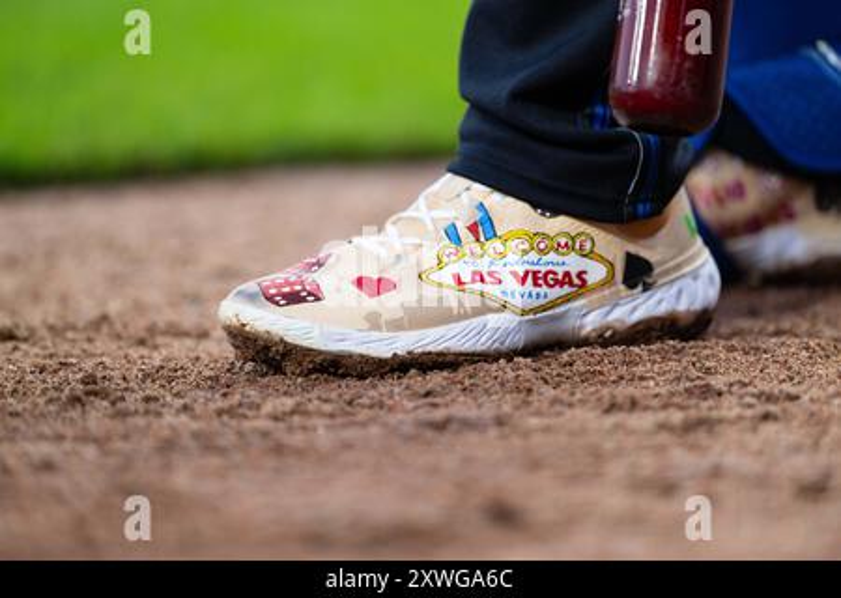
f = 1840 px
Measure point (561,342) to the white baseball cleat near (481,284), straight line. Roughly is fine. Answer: approx. 7 cm
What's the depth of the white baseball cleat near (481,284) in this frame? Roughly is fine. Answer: approx. 114 cm
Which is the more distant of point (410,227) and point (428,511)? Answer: point (410,227)
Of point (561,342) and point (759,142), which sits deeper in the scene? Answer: point (759,142)
